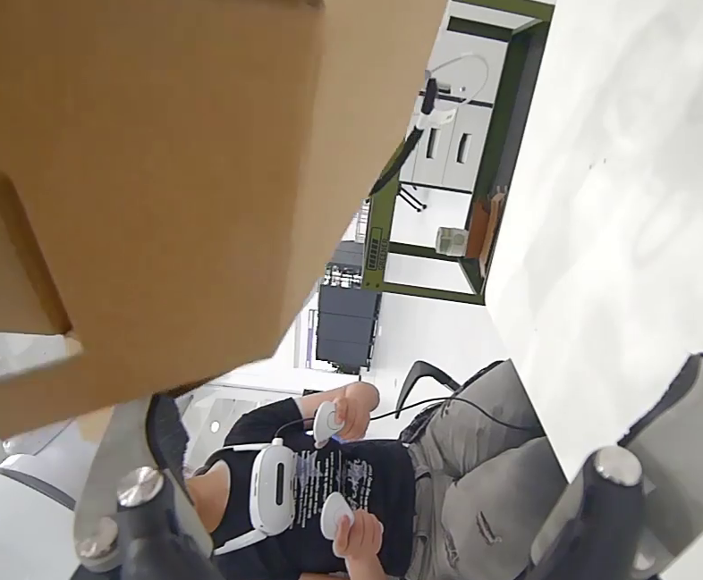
Of point [685, 454] and point [241, 437], nearest the camera position is point [685, 454].
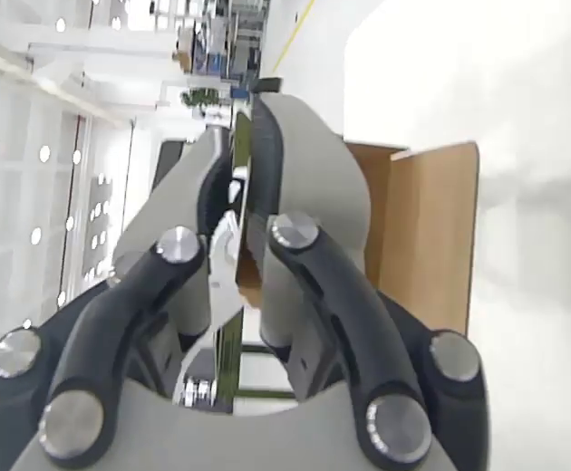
Of point [313, 60] and point [499, 110], nearest the camera position is point [499, 110].
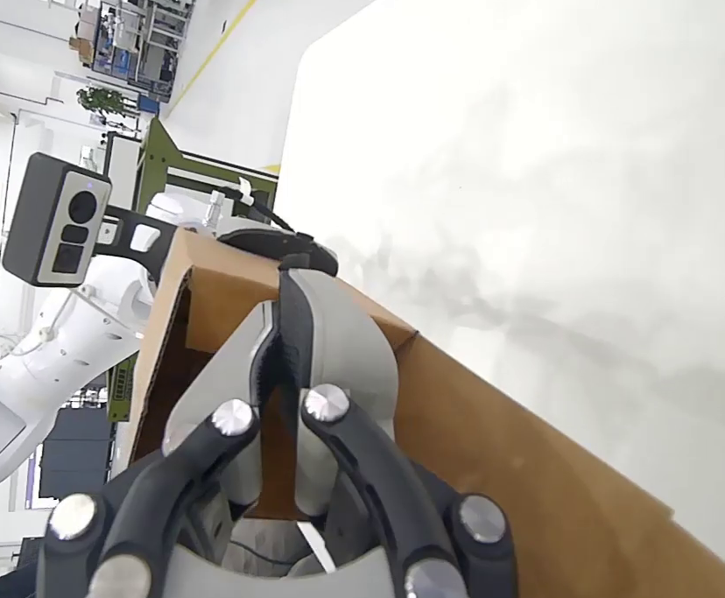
Of point [178, 550] and point [228, 90], nearest the camera position is point [178, 550].
